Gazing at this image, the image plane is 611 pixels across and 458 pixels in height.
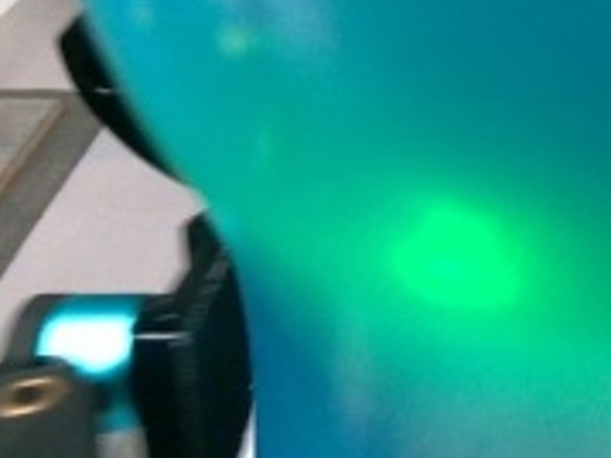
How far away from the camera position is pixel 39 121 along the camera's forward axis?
1625 millimetres

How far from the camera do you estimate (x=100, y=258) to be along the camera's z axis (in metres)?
1.31

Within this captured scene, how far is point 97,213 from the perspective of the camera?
1.41 m

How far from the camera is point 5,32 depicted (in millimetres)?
2022

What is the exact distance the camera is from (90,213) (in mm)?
1412

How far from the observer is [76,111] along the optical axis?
1.68 meters

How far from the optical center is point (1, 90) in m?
1.75

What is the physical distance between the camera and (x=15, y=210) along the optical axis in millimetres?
1432

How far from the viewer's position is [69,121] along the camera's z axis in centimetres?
165.1
